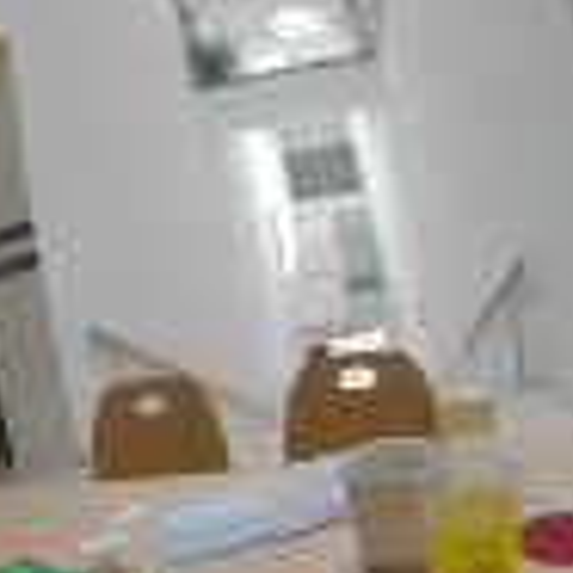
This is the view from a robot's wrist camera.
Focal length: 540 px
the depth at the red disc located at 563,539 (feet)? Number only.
1.2
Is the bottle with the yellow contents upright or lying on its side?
It's upright.
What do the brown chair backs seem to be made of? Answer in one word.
Wood
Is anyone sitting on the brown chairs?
No, nobody is.
